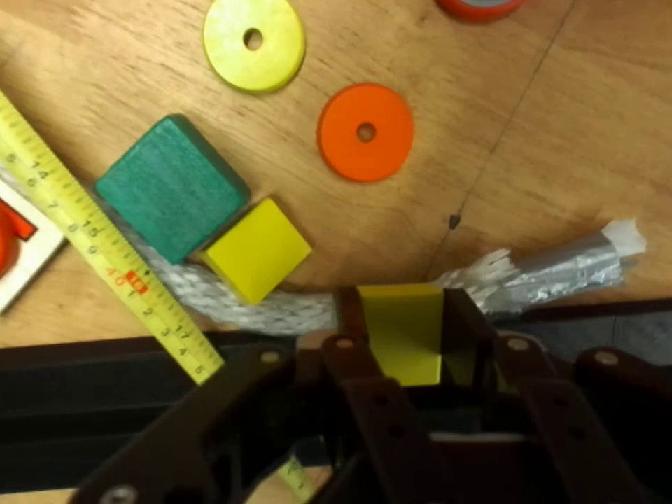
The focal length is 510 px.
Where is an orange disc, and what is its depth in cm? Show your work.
Location: (365, 130)
Edges: (365, 84), (365, 181)
Apparent size = 181 - 84 = 97 px
True size: about 3.6 cm
Distance from the camera = focal length * true size / apparent size = 510 * 3.6 / 97 = 18.9 cm
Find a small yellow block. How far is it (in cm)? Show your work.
Location: (259, 253)
Edges: (224, 282), (292, 224)
Apparent size = sqrt((292 - 224)^2 + (282 - 224)^2) = 89 px
True size: about 3.4 cm
Distance from the camera = focal length * true size / apparent size = 510 * 3.4 / 89 = 19.5 cm
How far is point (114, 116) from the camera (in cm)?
19.8
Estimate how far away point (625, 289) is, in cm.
23.0
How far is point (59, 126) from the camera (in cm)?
19.8
